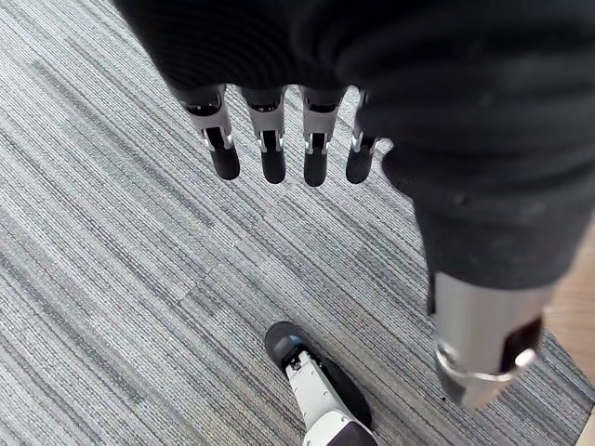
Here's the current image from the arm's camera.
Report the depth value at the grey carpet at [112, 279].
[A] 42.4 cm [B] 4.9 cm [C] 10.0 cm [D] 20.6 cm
A
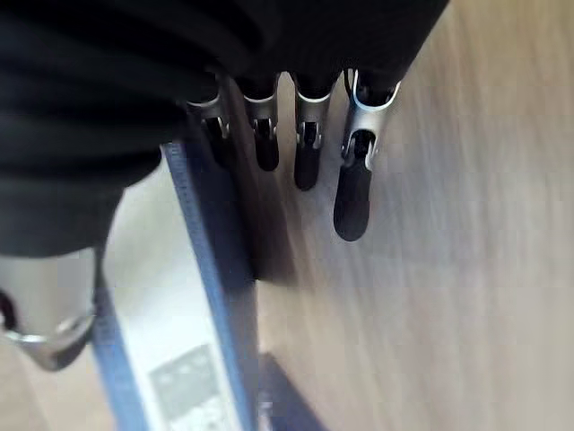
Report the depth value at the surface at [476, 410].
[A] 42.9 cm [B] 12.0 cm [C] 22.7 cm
B
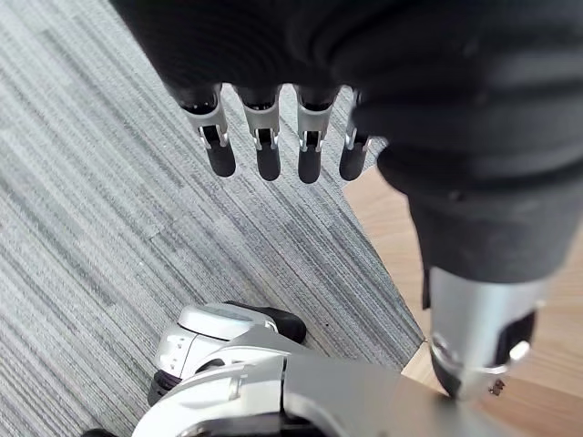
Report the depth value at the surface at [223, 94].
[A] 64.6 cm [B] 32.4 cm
A
